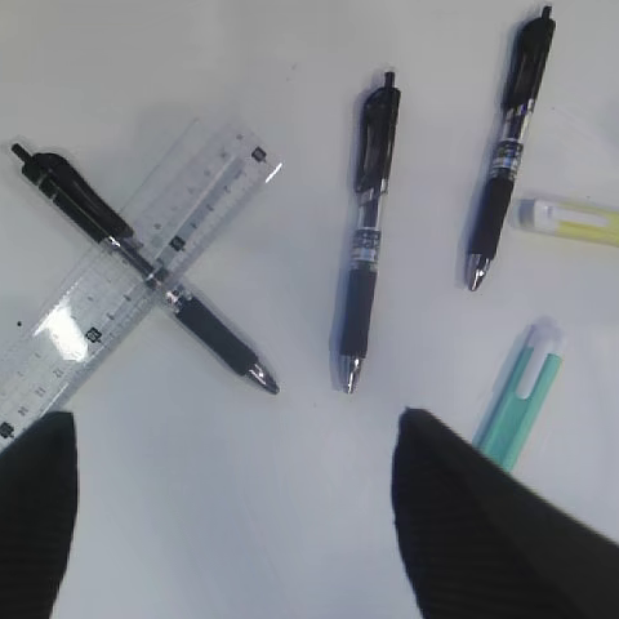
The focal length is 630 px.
Input: In the camera's view, shifting the gripper which way, left or right, would widen the sideways gap to the black pen at (535, 38)?
[A] right
[B] left
Output: [B]
Input: To slide the black pen at (535, 38) away from the centre of the photo, which side of it should you push on, left or right?
[A] left
[B] right
Output: [A]
